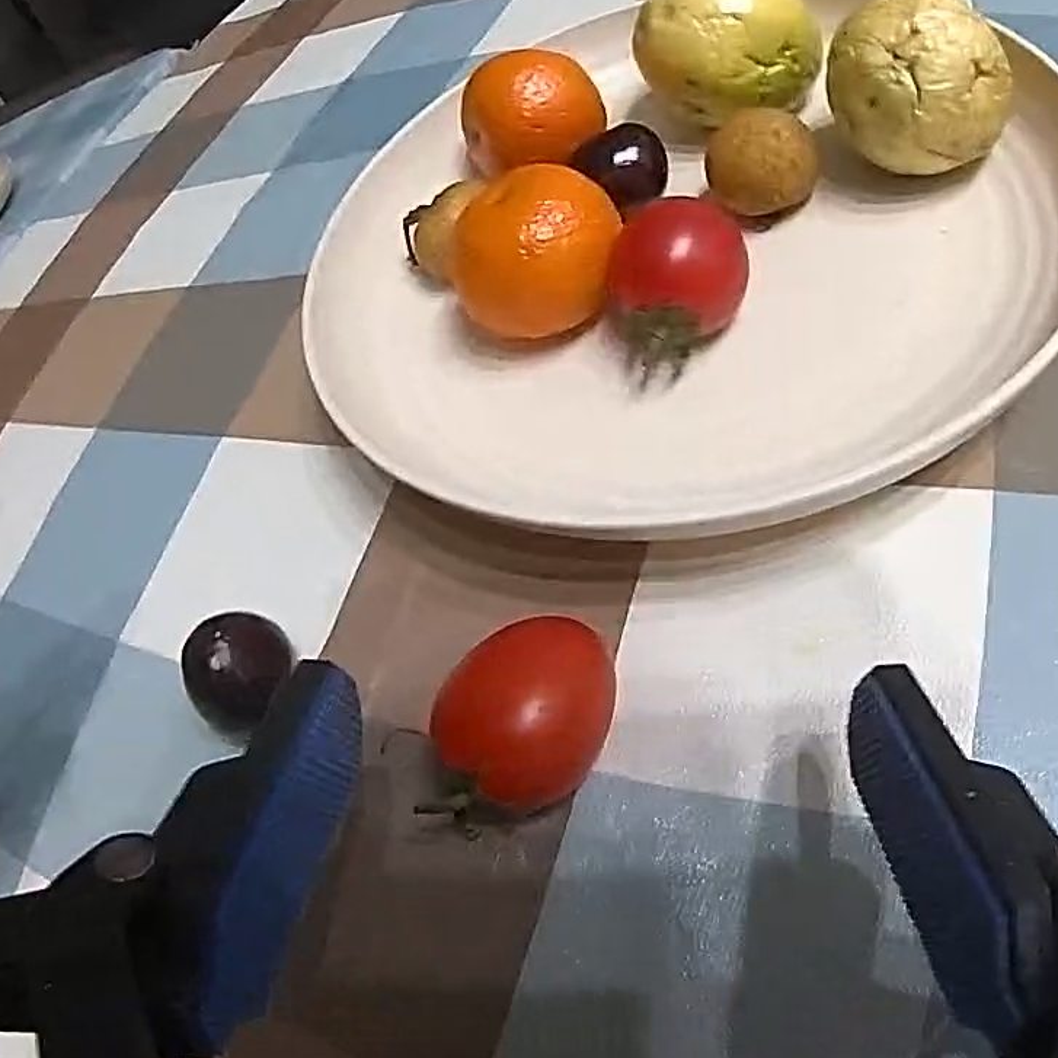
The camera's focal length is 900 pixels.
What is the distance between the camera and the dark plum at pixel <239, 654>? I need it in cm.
About 16.4 cm.
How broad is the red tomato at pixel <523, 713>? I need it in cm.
Best guess: 2.7 cm.
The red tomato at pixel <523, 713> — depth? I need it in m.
The camera is 0.136 m from the red tomato at pixel <523, 713>.
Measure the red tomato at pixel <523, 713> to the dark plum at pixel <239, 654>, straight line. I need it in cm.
Roughly 6.6 cm.
